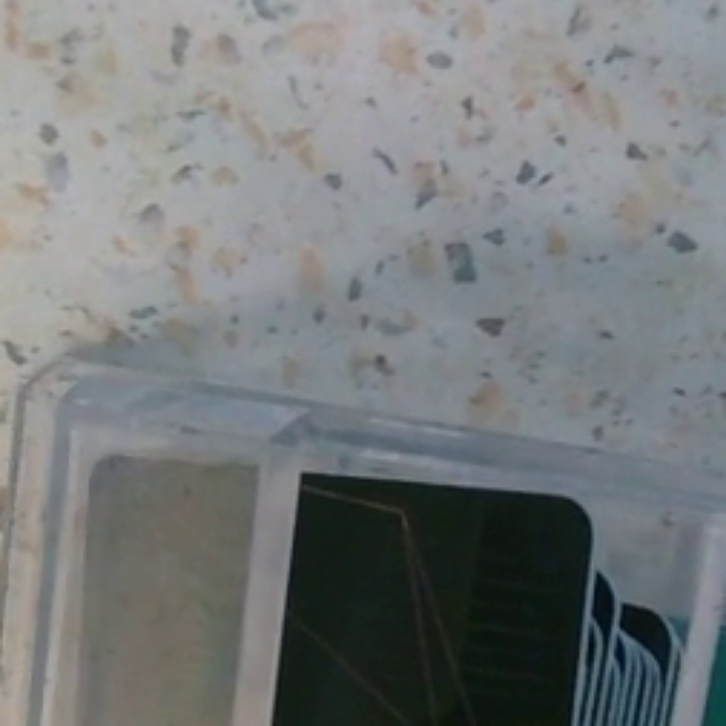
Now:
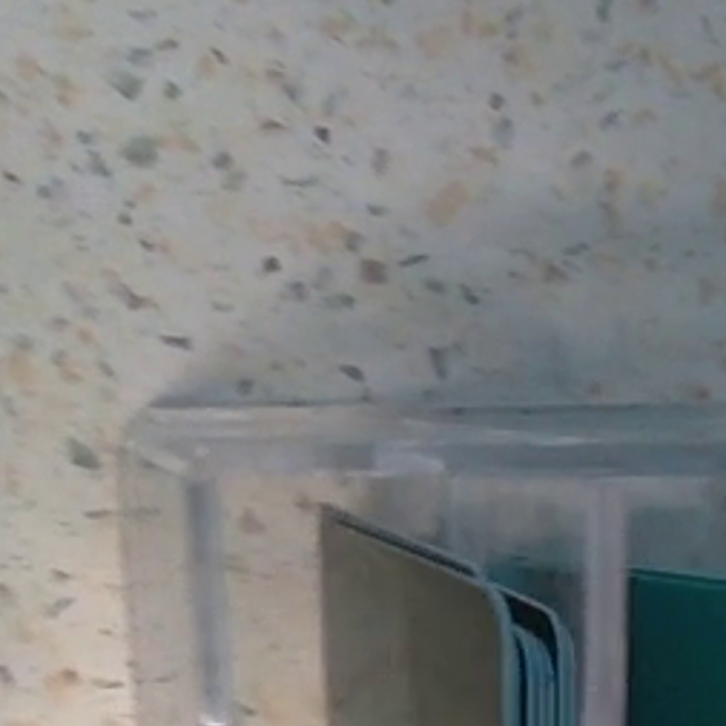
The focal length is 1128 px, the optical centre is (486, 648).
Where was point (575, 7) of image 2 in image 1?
[144, 41]
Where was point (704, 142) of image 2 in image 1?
[290, 211]
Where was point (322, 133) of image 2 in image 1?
out of view
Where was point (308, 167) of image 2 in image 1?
out of view
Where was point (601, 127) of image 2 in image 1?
[173, 180]
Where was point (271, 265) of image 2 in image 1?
out of view
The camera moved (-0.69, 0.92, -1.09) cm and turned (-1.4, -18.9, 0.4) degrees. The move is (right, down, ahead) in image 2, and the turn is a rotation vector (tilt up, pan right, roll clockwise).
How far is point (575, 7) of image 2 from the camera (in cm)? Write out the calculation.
Match in image 1: (144, 41)
Lens distortion: too large to triangulate
Depth ~ 12.5 cm
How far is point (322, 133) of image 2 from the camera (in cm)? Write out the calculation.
Match in image 1: out of view, so can't triangulate
Depth ~ 12.7 cm
